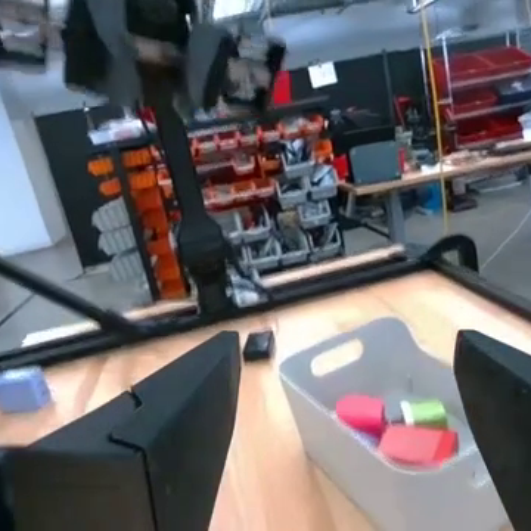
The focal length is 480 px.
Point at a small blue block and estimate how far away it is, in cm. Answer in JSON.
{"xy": [18, 384], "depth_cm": 59.6}
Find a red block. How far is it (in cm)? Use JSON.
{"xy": [413, 447], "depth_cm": 35.9}
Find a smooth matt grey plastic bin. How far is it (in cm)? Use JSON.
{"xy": [440, 499], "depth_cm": 27.1}
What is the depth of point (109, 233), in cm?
288.4
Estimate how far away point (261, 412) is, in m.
0.50
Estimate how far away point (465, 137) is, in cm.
489.9
